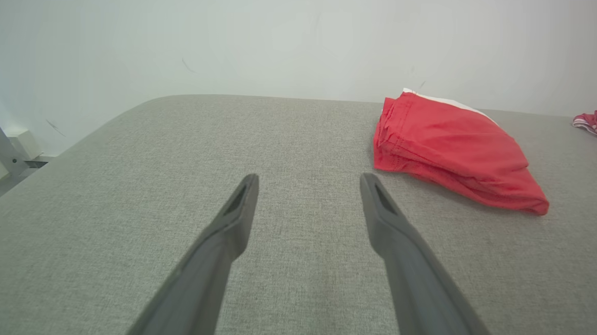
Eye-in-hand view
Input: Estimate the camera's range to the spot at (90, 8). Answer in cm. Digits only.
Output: 56.6
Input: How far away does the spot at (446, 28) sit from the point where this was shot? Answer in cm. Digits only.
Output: 54.7
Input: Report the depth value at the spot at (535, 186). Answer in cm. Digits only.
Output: 22.0
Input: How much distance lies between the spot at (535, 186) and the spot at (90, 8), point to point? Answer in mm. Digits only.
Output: 883
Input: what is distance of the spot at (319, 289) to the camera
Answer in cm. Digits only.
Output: 17.5
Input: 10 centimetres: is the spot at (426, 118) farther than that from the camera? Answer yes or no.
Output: Yes.
